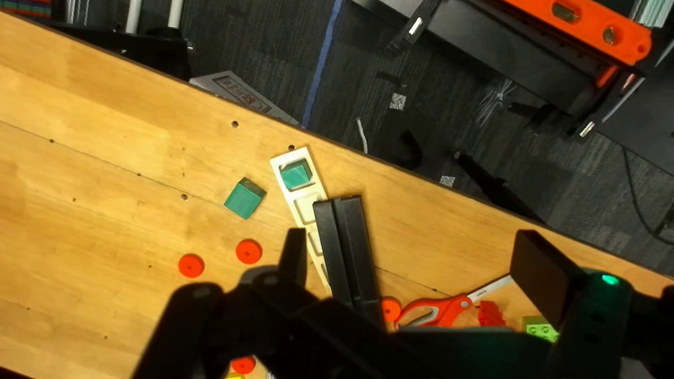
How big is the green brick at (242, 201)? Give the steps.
Actual size ~ 4.7 cm
Opposite edges: (235, 212), (255, 183)
Size in pixels = sqrt((255 - 235)**2 + (212 - 183)**2) = 35 px
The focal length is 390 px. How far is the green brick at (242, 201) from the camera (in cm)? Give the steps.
Distance from the camera = focal length * actual size / size in pixels = 390 * 4.7 / 35 = 52.4 cm
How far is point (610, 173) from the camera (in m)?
1.37
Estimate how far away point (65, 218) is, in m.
0.59
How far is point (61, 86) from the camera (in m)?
0.53
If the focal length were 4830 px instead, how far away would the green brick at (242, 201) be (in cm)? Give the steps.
Distance from the camera = focal length * actual size / size in pixels = 4830 * 4.7 / 35 = 648.6 cm
